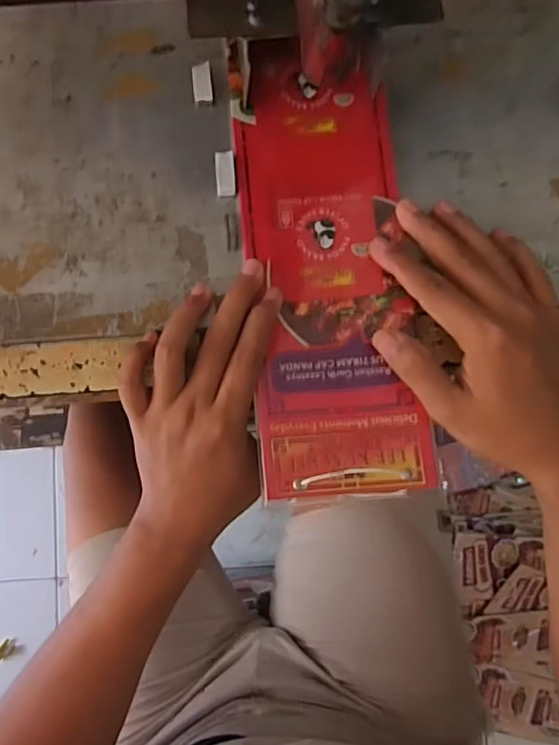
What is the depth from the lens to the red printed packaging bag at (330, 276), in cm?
36.0
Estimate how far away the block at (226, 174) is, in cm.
36.5
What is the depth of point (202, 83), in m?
0.370
